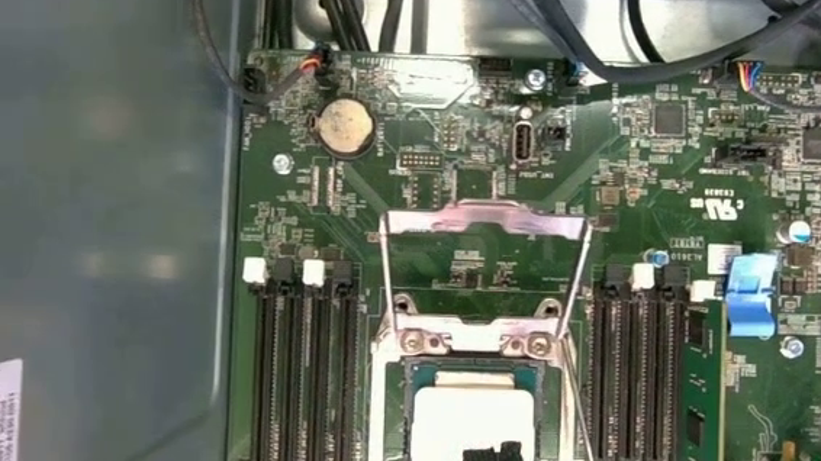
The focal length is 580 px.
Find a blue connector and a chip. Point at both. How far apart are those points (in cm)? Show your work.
Blue connector: pixel (749, 289), depth ≈ 21.4 cm
Chip: pixel (669, 115), depth ≈ 22.0 cm
Offset across the image ≈ 7.2 cm
Depth offset = 22.0 − 21.4 = 0.6 cm
Total distance = √(offset across the image² + depth offset²) = √(7.2² + 0.6²) = 7.2 cm
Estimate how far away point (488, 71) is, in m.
0.216
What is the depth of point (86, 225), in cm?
13.0
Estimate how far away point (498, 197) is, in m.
0.217
